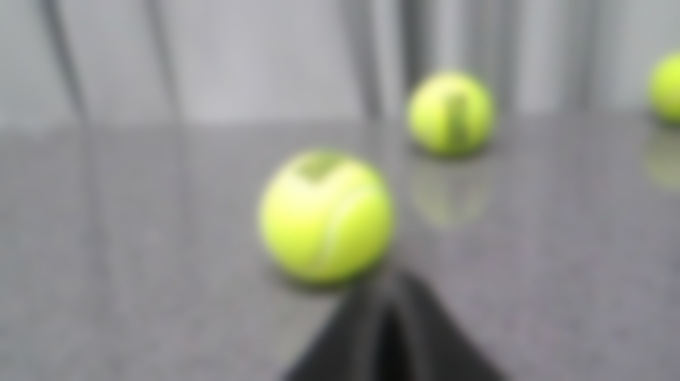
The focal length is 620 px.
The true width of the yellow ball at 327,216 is 6.8 centimeters.
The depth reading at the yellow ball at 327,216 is 30.2 centimeters.
